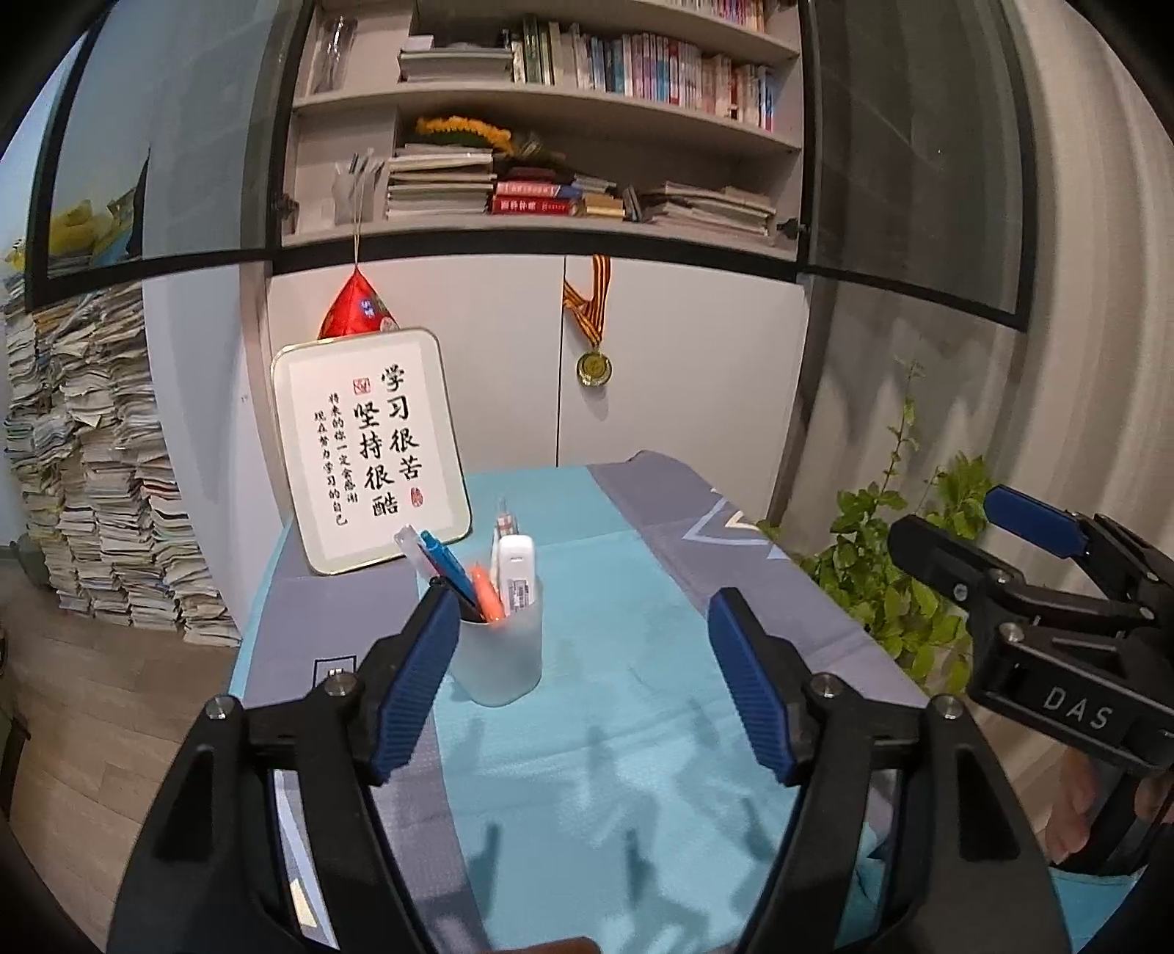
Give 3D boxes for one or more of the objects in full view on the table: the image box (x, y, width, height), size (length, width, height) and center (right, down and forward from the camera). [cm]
- white pen holder: [449, 580, 93, 127], [6.6, 2.0, 8.1], [-6.1, 13.2, 29.0] cm

